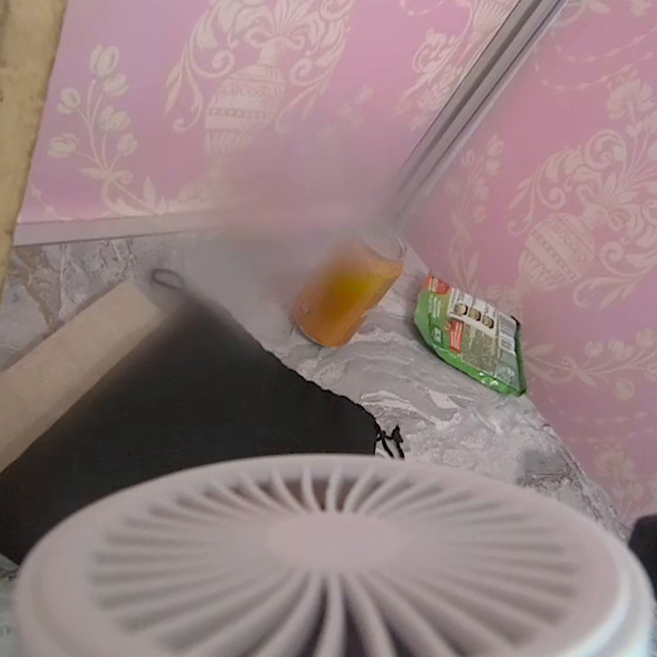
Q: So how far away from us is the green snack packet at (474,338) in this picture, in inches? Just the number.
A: 27.4
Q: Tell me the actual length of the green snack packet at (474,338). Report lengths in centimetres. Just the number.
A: 14.0
